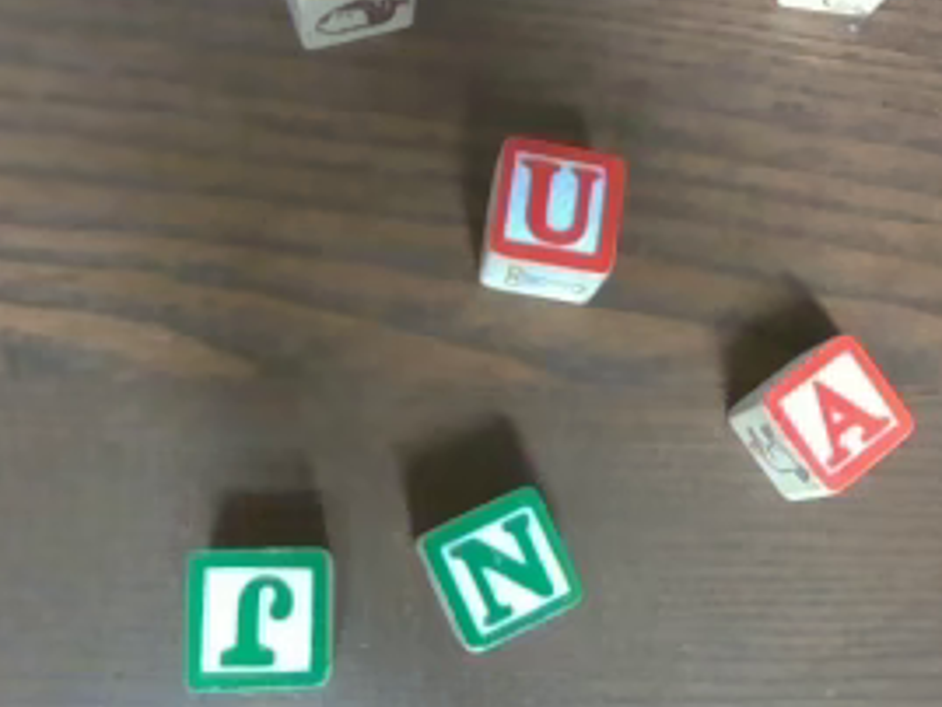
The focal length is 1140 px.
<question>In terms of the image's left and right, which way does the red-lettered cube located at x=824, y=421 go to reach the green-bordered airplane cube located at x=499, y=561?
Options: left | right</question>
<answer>left</answer>
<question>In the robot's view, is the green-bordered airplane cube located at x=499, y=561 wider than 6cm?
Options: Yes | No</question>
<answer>No</answer>
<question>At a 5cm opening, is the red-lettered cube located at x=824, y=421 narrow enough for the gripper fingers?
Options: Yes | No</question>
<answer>Yes</answer>
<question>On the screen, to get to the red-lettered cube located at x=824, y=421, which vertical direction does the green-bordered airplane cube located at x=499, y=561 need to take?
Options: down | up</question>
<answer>up</answer>
